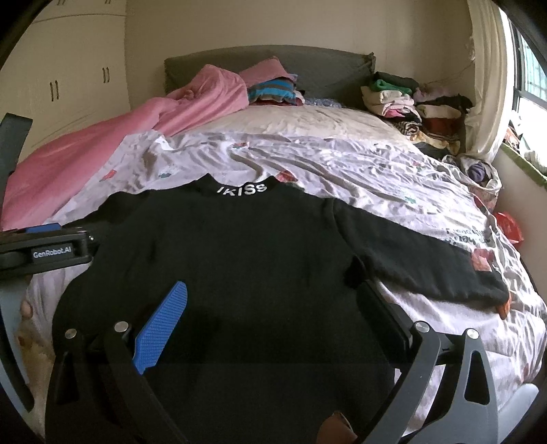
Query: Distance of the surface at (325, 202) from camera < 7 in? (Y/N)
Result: N.
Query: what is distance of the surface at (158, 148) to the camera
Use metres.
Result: ~0.589 m.
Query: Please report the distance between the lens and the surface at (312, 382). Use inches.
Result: ~5.6 in.
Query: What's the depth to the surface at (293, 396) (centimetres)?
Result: ~13.5 cm.
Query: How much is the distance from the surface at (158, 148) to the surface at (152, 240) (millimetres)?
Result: ~461 mm.
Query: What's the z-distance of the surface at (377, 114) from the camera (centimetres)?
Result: ~140.6 cm.
